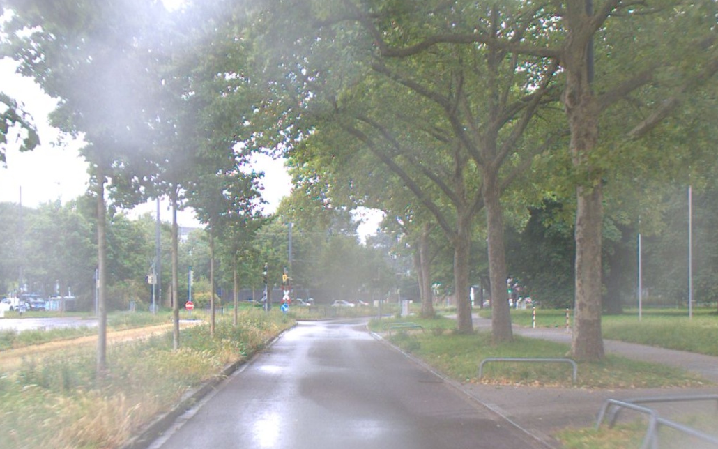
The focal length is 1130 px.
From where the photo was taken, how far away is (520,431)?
43.8 ft

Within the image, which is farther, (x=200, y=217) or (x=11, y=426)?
(x=200, y=217)

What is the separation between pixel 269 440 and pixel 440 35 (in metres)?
12.4

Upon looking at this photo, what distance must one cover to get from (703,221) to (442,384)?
4382cm

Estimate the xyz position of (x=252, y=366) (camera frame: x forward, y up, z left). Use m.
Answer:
(24.62, -2.97, 2.34)

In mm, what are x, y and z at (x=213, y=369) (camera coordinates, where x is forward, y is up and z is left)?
(19452, -2393, 2528)

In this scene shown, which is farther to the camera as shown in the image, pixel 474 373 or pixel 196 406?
pixel 474 373

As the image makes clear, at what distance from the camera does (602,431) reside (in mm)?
12168

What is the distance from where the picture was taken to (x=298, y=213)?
226 feet

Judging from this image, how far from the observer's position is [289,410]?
49.7 ft

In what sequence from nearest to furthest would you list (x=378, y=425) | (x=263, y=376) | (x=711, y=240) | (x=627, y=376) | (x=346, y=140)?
(x=378, y=425) → (x=627, y=376) → (x=263, y=376) → (x=346, y=140) → (x=711, y=240)

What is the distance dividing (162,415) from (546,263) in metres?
56.8

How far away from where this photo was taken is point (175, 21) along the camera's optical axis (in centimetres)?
1499

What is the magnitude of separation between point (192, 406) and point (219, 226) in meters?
16.3

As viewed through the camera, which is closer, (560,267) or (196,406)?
(196,406)

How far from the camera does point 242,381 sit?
2011cm

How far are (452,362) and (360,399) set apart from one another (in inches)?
372

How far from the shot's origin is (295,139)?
124 ft

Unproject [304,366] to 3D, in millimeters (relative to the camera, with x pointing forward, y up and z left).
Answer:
(25072, -3027, 1234)

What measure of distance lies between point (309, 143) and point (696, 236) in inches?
1104

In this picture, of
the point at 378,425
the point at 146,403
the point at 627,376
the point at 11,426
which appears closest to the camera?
the point at 11,426

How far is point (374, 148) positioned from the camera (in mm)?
38466

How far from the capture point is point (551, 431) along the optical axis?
1298 cm
